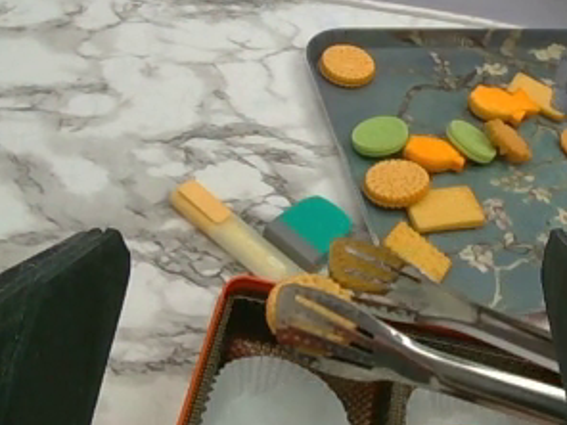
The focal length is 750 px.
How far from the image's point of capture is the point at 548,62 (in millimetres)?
705

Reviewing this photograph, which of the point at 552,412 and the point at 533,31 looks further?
the point at 533,31

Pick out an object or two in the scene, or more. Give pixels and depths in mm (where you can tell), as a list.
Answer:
- orange cookie (320, 282)
- teal block (317, 223): 515 mm

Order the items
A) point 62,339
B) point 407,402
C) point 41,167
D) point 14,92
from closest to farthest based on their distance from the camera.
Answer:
point 62,339 → point 407,402 → point 41,167 → point 14,92

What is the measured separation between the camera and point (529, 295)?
0.517 metres

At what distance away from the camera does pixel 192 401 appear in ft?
1.290

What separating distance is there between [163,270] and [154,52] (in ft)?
0.729

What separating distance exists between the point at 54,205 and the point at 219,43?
0.221m

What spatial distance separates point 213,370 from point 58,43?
0.337m

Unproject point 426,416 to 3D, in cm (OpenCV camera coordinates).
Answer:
(8.3, 11.8, 43.8)

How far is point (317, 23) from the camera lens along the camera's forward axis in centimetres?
69.7

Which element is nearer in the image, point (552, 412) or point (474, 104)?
point (552, 412)

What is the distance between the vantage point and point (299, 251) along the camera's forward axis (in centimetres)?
49.5

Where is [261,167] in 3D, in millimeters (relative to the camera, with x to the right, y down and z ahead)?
(-16, -34, 567)

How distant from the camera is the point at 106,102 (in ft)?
1.931

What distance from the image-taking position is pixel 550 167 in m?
0.602

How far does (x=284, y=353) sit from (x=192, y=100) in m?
0.243

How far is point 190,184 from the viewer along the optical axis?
0.528 meters
